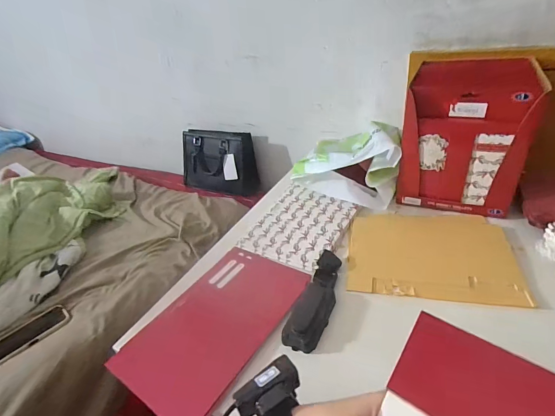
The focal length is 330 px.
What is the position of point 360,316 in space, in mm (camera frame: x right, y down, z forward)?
(124, 163, 489)

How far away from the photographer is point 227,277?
57.8 centimetres

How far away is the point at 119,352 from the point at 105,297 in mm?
295

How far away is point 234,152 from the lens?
105.8cm

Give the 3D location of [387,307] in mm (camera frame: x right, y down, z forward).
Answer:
(167, 150, 494)

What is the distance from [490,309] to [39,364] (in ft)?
2.491

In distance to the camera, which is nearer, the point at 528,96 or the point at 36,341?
the point at 528,96

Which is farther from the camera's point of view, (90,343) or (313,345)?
(90,343)

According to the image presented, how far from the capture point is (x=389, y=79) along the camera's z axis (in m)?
0.810

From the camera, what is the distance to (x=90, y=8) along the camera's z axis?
1.225 metres

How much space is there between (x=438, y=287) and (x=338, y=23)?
26.78 inches

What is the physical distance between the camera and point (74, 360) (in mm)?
588

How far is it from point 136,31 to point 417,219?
141.3cm

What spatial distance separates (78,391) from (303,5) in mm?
997

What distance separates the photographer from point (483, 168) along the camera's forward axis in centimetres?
58.7

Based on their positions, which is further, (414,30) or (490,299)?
(414,30)

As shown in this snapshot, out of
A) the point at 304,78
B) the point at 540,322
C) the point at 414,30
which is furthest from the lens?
the point at 304,78

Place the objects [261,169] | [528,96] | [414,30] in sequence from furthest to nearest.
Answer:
[261,169], [414,30], [528,96]

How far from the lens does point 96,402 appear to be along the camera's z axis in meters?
0.615

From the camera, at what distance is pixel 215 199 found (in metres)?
1.018

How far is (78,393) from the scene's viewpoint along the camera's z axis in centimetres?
58.9

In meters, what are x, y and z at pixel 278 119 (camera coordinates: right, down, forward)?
(0.004, -0.283, 1.043)

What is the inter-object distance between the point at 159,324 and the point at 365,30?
791mm
